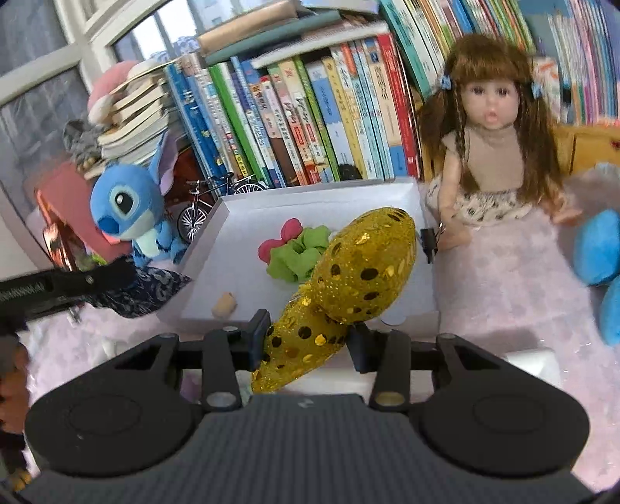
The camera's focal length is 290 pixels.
Query: Which is farther from the spot the photo was taken from, point (109, 202) or point (433, 261)?
Result: point (109, 202)
Query: distance point (264, 383) and point (154, 330)
Result: Approximately 283 millimetres.
Query: Guess how far point (329, 87) is from the lens.
Result: I'd say 390 millimetres.
Query: Please report how much more distance separates the camera from point (475, 93) than from point (374, 361).
Result: It's 136 millimetres deeper.
Query: What is the depth separation between point (264, 383) and point (154, 330), the farther of the two?
Result: 212 millimetres, approximately.
